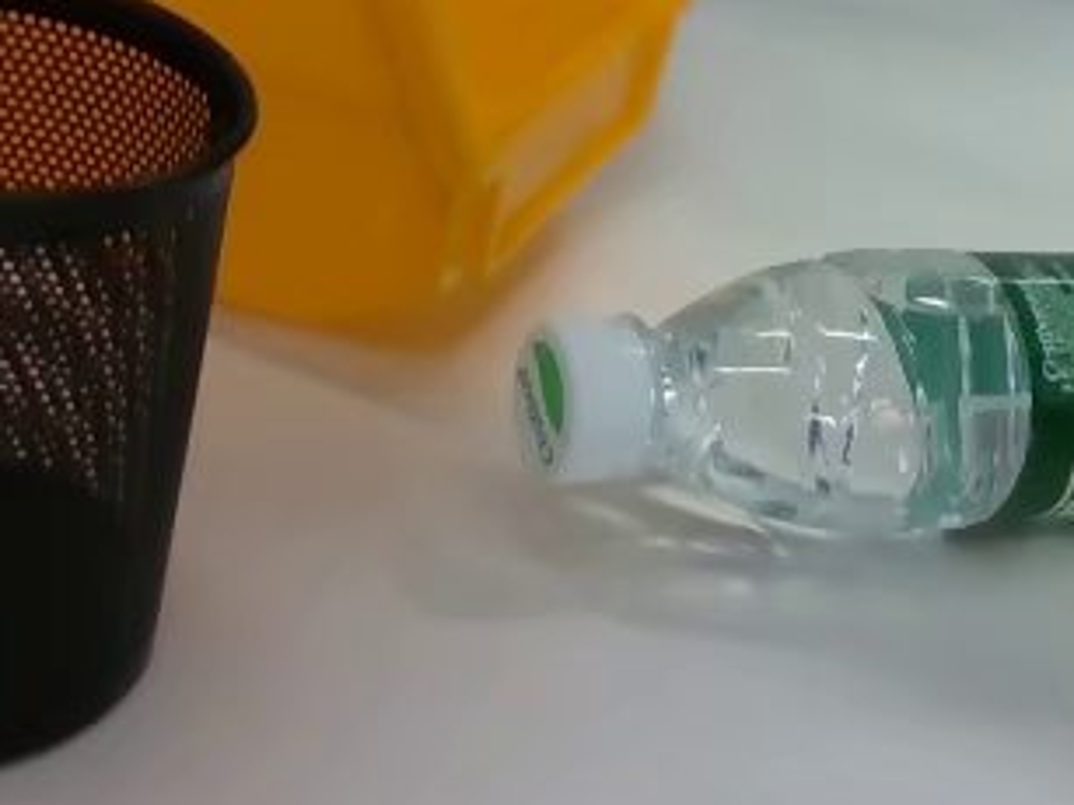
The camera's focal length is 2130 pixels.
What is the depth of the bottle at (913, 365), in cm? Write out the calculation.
Real size ~ 5.8 cm
Edges: (913, 253), (913, 533)
Size in the image = 533 - 253 = 280 px
Distance = focal length * real size / size in the image = 2130 * 5.8 / 280 = 44.1 cm
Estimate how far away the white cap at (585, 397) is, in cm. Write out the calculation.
Real size ~ 3.1 cm
Edges: (585, 320), (585, 481)
Size in the image = 481 - 320 = 161 px
Distance = focal length * real size / size in the image = 2130 * 3.1 / 161 = 41.0 cm
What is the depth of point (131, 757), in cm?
34.3
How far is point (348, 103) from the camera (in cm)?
43.1
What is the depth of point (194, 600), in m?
0.380
